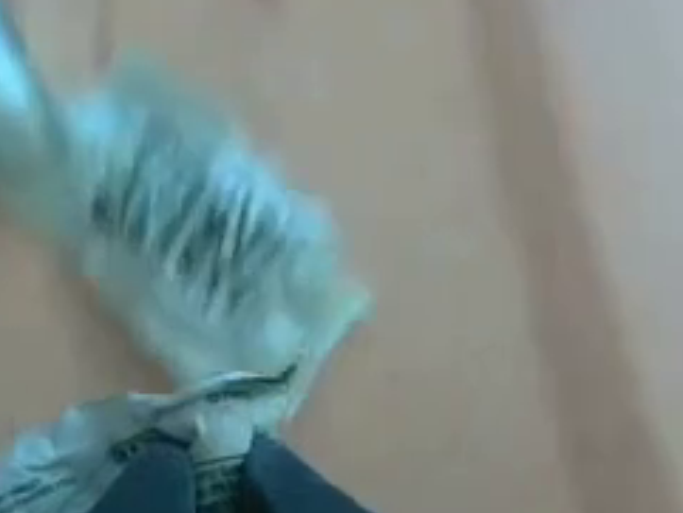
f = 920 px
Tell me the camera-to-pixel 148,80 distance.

roughly 14.8 cm

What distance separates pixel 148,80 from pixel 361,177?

roughly 3.7 cm

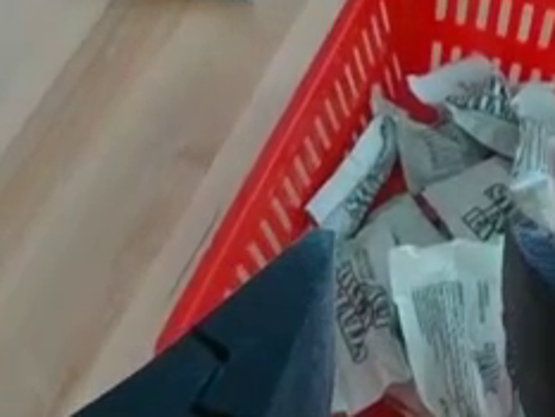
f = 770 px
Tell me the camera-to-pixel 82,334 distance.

roughly 25.4 cm

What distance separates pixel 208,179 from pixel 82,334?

roughly 6.4 cm

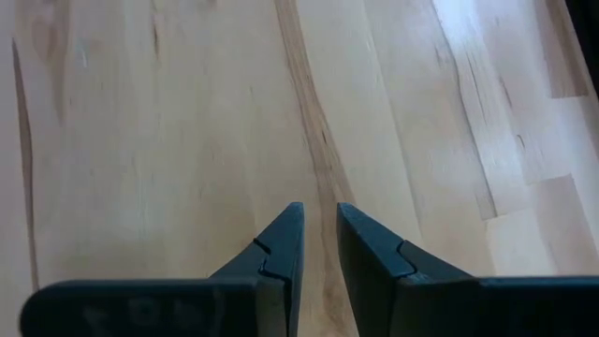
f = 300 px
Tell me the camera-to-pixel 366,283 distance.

roughly 7.4 cm

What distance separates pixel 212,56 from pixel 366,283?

roughly 13.0 cm

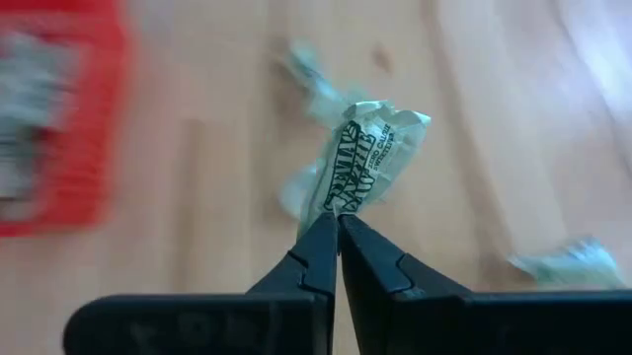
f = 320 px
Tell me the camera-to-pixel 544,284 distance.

roughly 15.8 cm

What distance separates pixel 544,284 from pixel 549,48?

roughly 17.1 cm

